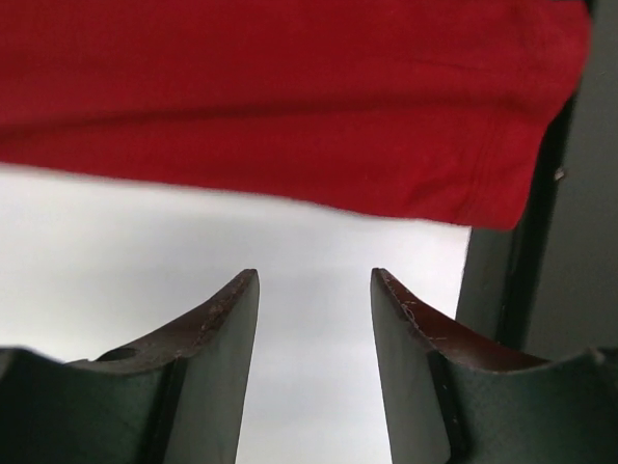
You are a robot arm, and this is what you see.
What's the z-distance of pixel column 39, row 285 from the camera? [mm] approx. 211 mm
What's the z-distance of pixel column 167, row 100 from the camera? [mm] approx. 179 mm
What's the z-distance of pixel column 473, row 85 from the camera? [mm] approx. 173 mm
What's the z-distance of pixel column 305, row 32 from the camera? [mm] approx. 172 mm
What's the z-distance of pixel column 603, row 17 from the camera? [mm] approx. 165 mm
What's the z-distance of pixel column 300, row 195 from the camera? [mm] approx. 189 mm
